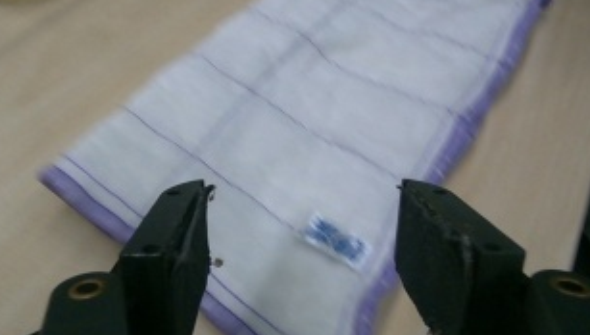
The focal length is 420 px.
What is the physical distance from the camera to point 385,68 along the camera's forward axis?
22.1cm

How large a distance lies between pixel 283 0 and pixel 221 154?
0.120 m

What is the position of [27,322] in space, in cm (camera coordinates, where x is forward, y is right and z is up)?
(13.1, -8.9, -5.2)

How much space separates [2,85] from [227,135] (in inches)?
4.56

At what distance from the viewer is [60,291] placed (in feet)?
0.207

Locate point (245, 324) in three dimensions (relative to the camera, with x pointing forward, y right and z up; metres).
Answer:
(0.136, -0.017, -0.052)

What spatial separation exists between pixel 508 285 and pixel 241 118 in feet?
0.465

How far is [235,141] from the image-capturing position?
0.184m

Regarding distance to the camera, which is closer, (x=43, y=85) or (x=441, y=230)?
(x=441, y=230)

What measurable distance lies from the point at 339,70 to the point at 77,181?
135mm

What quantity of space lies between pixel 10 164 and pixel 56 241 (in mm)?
47

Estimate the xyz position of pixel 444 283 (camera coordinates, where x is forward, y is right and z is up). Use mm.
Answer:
(80, 28, -22)

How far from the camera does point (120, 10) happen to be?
23.4 centimetres

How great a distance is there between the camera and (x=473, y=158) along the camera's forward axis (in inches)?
7.52

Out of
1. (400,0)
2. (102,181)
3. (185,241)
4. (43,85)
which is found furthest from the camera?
(400,0)

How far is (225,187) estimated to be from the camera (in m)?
0.169

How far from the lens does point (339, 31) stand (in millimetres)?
235

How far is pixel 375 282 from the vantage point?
15.1cm

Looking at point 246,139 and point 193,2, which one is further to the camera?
point 193,2

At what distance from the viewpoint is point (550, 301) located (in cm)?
6.4

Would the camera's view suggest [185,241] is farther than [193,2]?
No

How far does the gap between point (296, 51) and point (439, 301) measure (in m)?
0.168

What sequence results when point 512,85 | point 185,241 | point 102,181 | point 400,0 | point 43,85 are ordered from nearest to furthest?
point 185,241 < point 102,181 < point 43,85 < point 512,85 < point 400,0
